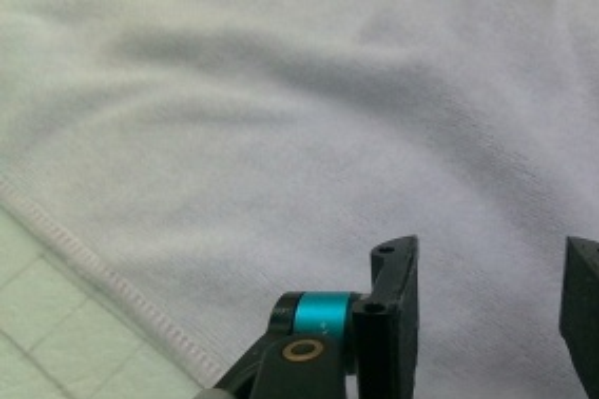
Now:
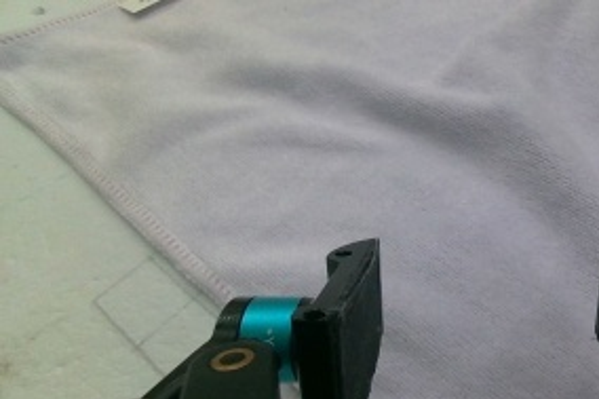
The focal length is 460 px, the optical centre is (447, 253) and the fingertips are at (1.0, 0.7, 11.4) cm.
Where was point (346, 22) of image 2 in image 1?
out of view
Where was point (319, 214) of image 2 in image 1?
[225, 193]
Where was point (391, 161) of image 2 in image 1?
[303, 130]
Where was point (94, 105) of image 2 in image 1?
out of view
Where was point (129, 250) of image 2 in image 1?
[17, 248]
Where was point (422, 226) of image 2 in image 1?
[337, 199]
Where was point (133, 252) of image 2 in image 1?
[22, 250]
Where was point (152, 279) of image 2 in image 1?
[44, 278]
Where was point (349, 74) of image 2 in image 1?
[255, 37]
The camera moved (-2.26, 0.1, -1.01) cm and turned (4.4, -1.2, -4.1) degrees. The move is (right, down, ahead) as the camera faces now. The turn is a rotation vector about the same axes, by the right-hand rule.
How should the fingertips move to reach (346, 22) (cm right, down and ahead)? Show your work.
In image 1: out of view, so can't triangulate
Depth by eye: about 22.0 cm
Right of the camera: about -4.9 cm
Down from the camera: about -11.2 cm
Offset = (right, down, depth) - fingertips = (-4.9, -11.2, 22.0) - (1.0, 0.7, 11.4) = (-5.9, -11.9, 10.6) cm
Would closing now pinch that exact spot? no
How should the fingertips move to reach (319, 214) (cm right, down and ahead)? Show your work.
In image 1: (225, 193)
Lens distortion: small
With the camera's turn undone = (225, 193) rotated by (-4.4, 1.2, 4.1) degrees = (242, 214)
Shift in x = 242 - 319 = -77 px
Pixels from centre = 242 - 447 = -205 px
Depth = (focal length * move right - pixels from centre * move ahead) / shift = (460 * (-2.26) - (-205) * (-1.01)) / (-77) = (-1039.6 - 207.05) / (-77) = -1246.65 / (-77) = 16.2 cm
Right of the camera = (x - centre x) * depth / focal length = (319 - 447) * 16.2 / 460 = -4.5 cm
Down from the camera = (y - centre y) * depth / focal length = (214 - 253) * 16.2 / 460 = -1.4 cm
Offset = (right, down, depth) - fingertips = (-4.5, -1.4, 16.2) - (1.0, 0.7, 11.4) = (-5.5, -2.1, 4.8) cm
Would closing now pinch that exact spot? no
